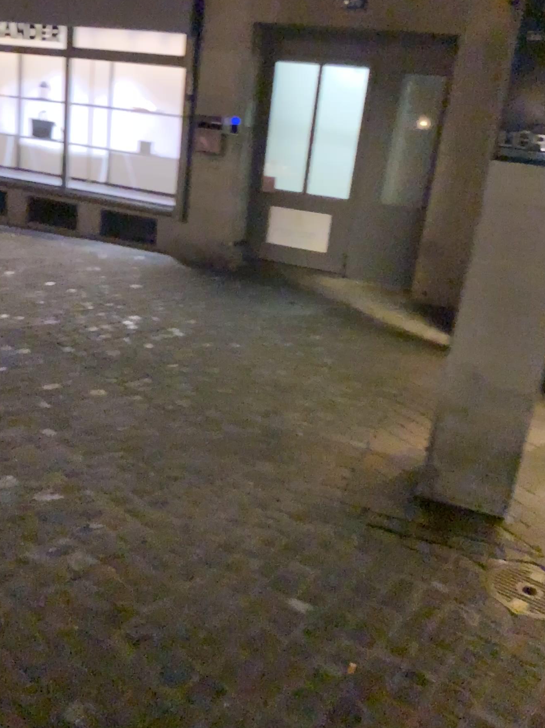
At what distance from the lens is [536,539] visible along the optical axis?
255 cm

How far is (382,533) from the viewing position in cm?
248

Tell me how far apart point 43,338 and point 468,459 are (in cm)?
287

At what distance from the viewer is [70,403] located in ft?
11.2

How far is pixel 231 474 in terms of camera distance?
9.23 ft

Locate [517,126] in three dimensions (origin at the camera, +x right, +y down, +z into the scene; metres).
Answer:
(0.86, -0.83, 2.30)

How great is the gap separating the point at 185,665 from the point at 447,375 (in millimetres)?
1441

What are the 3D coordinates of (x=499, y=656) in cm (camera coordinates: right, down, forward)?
(66, 85, 194)

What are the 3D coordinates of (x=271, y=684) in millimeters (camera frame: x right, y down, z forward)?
(-3, 842, 1758)

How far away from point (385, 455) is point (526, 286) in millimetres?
1070

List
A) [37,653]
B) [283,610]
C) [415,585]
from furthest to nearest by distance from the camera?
[415,585] → [283,610] → [37,653]

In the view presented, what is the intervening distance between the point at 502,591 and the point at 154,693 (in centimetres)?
119

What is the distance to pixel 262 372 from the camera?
4.10m

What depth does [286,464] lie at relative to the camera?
2.93m

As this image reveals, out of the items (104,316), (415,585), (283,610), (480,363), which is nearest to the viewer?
(283,610)

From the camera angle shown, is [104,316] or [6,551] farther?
[104,316]

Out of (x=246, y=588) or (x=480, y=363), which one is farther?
(x=480, y=363)

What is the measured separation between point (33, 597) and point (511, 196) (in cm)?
207

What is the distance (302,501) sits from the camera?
264cm

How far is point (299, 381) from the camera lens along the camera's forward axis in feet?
13.1

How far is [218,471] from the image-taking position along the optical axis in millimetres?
2831

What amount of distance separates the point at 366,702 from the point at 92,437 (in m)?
1.79
